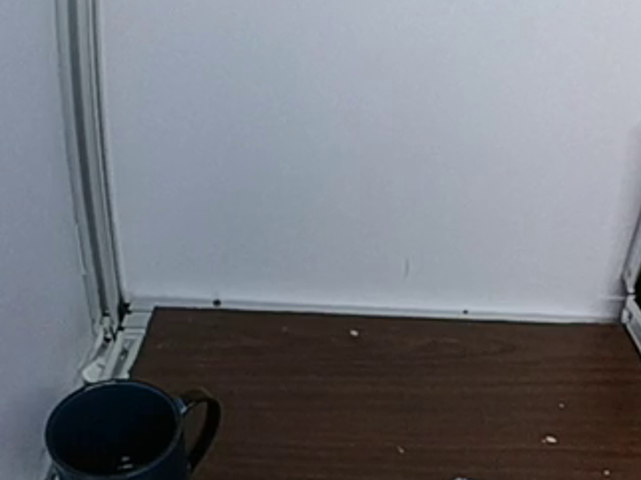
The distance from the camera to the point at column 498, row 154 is 62.0 cm.
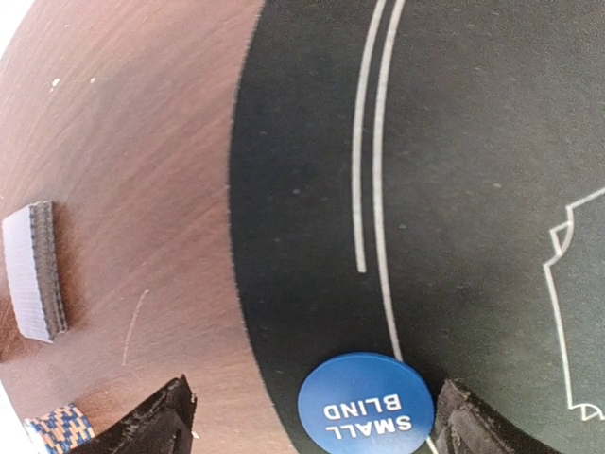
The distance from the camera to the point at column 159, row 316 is 13.0 cm.
